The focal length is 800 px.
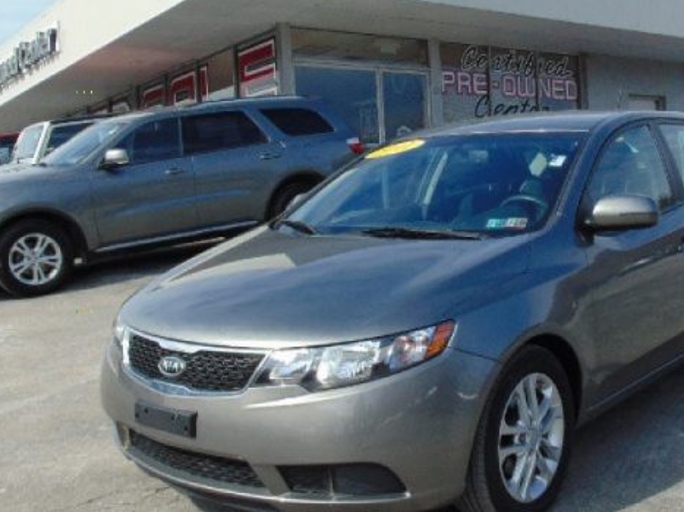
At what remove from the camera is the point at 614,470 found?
11.5 ft

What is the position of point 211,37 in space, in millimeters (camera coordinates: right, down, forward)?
(-2529, -4264, 15622)

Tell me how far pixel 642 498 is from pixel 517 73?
16724 mm

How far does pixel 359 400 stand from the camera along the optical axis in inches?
104

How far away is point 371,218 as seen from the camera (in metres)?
3.87

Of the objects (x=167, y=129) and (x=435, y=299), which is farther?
(x=167, y=129)

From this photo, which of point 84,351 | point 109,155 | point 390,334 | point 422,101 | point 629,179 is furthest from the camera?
point 422,101

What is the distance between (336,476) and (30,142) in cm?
1041

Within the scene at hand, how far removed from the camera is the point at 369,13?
14.2 metres

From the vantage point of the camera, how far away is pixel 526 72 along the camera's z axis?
1904 cm

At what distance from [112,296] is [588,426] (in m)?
5.36

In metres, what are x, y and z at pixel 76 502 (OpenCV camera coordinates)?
(-1.12, 1.05, 3.48)

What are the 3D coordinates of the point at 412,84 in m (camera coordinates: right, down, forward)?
(1.50, -3.66, 16.95)

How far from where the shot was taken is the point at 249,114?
9.47 m

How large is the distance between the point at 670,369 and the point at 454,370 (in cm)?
180

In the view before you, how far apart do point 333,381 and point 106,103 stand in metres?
23.9

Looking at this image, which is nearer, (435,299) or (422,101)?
(435,299)

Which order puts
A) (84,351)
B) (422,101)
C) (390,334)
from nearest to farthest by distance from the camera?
(390,334) → (84,351) → (422,101)

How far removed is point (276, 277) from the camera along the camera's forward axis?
320cm

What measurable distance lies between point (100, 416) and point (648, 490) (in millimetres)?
2904

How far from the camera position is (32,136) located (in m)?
11.8

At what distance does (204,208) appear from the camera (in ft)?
29.6
